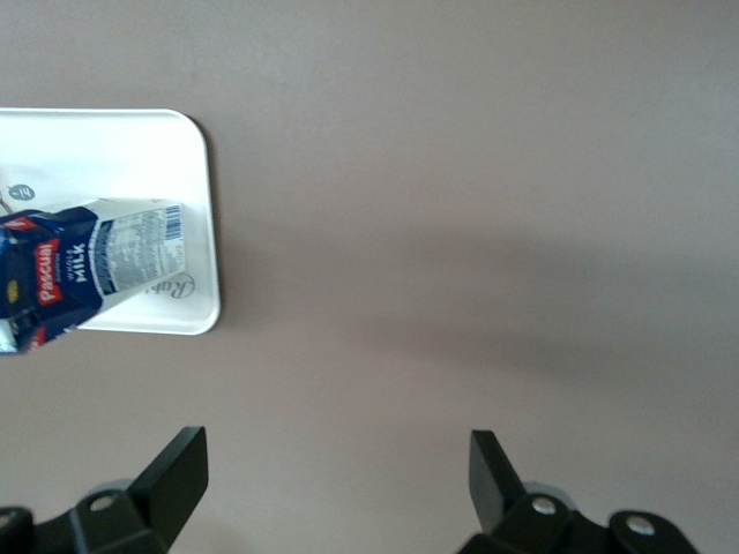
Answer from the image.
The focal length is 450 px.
1. Up or down, in the image from the gripper's camera, to point the fingers at the tray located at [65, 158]?
up
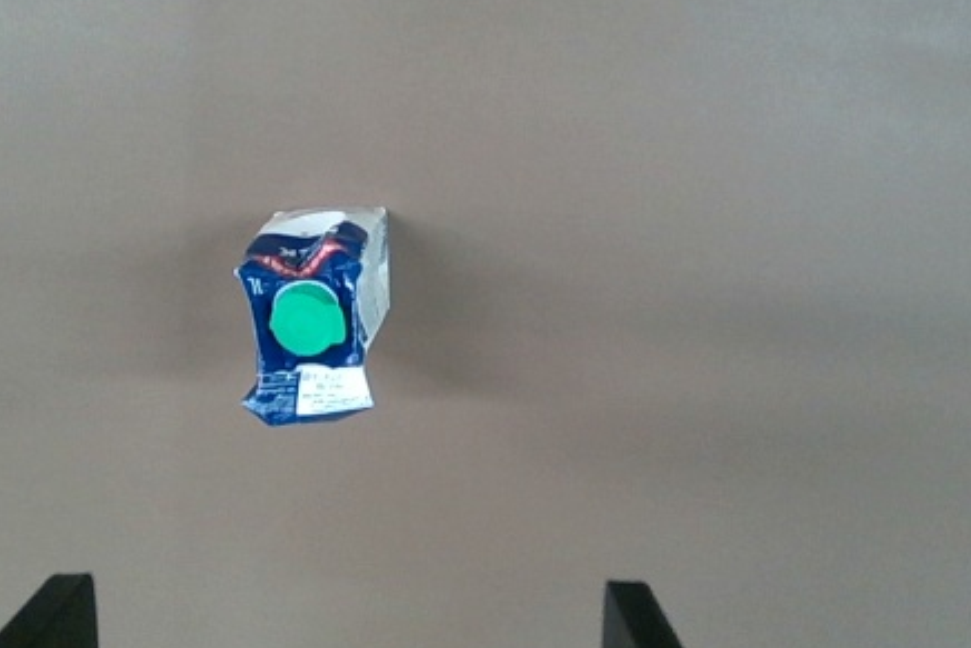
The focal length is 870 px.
2. Up or down, in the image from the gripper's camera, to point the fingers at the green cap?
up
